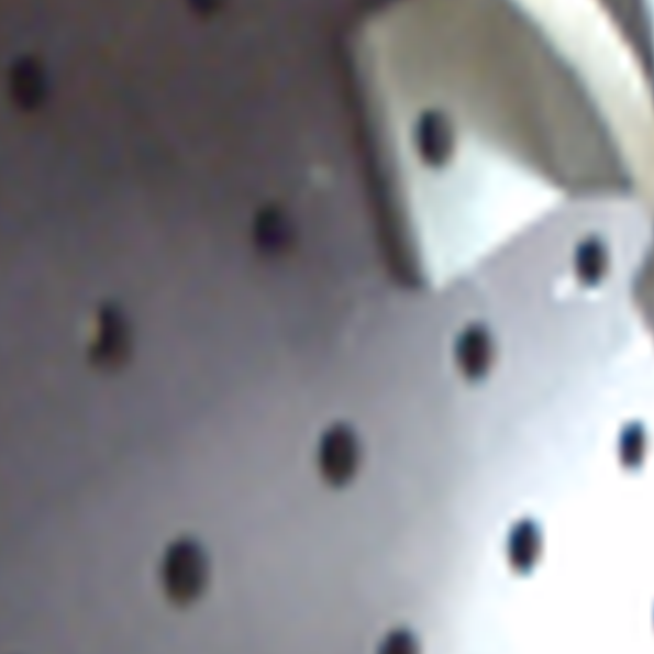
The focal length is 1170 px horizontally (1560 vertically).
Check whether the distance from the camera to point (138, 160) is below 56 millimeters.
no
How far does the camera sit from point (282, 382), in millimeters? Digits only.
152
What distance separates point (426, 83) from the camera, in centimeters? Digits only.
15.6
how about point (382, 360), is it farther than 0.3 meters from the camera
no
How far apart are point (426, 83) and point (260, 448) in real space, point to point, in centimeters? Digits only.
4.3
